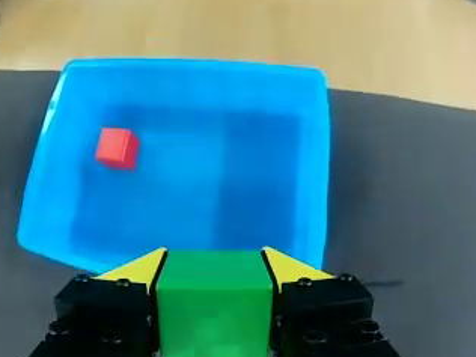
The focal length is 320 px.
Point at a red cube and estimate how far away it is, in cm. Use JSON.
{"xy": [116, 149], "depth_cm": 26.8}
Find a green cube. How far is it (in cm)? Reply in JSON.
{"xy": [214, 295], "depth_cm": 8.4}
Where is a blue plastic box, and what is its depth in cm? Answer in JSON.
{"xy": [231, 175], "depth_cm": 28.2}
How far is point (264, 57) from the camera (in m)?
1.19
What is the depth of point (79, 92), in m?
0.27
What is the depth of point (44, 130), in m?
0.24
